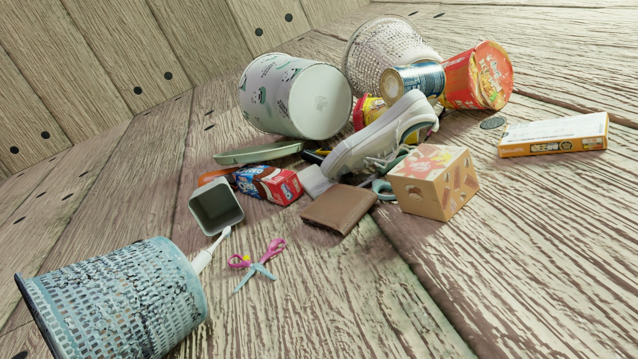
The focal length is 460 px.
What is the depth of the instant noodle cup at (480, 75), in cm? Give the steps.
Endpoints: (445, 75), (513, 75)
Real size ≈ 14.0 cm
Size in the image = 513 - 445 = 68 px
Depth = focal length · real size / size in the image = 460 · 14.0 / 68 = 94.7 cm
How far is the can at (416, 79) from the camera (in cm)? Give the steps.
Endpoints: (379, 88), (445, 77)
Real size ≈ 13.2 cm
Size in the image = √((445 - 379)² + (88 - 77)²) = 67 px
Depth = focal length · real size / size in the image = 460 · 13.2 / 67 = 90.6 cm
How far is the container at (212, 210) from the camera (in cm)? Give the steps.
Endpoints: (198, 187), (221, 231)
Real size ≈ 10.6 cm
Size in the image = √((221 - 198)² + (231 - 187)²) = 50 px
Depth = focal length · real size / size in the image = 460 · 10.6 / 50 = 97.5 cm
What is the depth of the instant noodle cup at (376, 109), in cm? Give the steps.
Endpoints: (352, 114), (417, 130)
Real size ≈ 14.1 cm
Size in the image = √((417 - 352)² + (130 - 114)²) = 67 px
Depth = focal length · real size / size in the image = 460 · 14.1 / 67 = 96.8 cm
